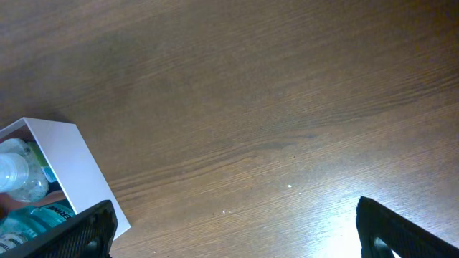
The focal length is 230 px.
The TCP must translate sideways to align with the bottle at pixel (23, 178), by 22.8 centimetres to the left.
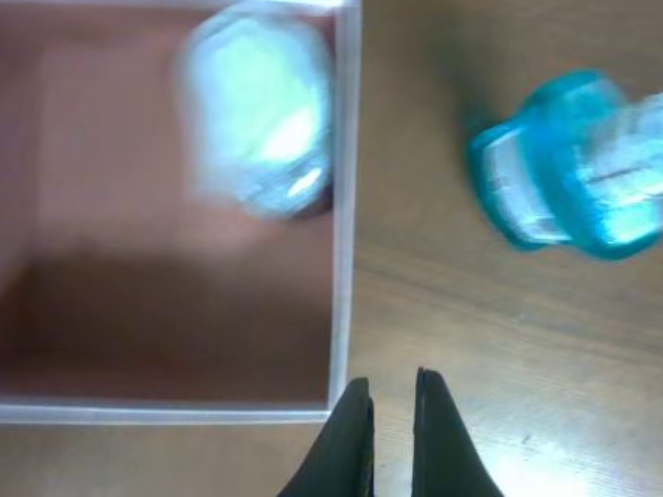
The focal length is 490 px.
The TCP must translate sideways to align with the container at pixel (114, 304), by 16.3 centimetres to the left.
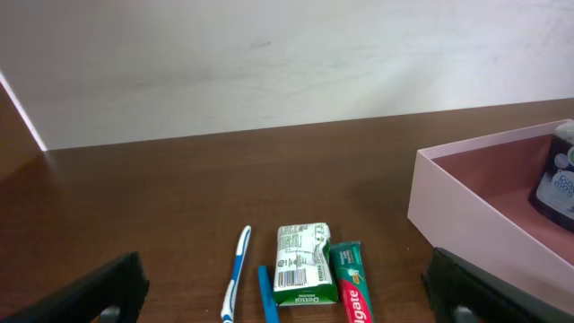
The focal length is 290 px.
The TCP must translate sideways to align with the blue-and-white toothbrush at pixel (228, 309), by 5.2 centimetres to the left.
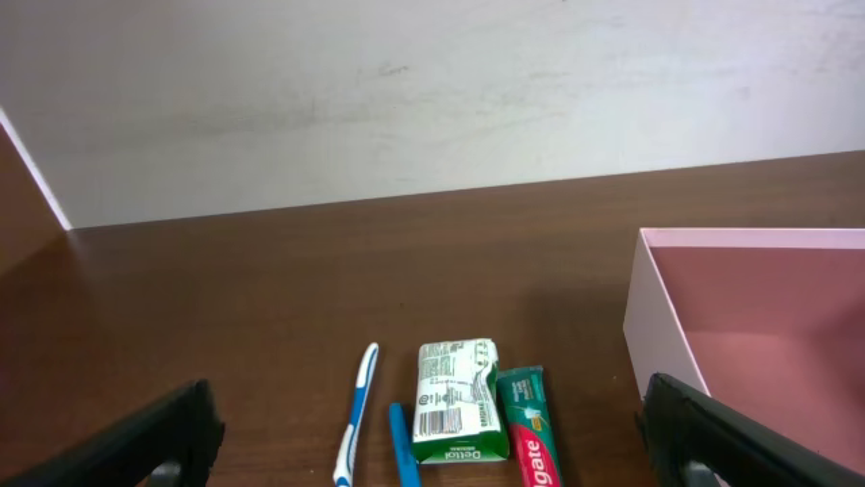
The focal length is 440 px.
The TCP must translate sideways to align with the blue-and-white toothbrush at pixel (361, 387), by 5.1 centimetres to the left.
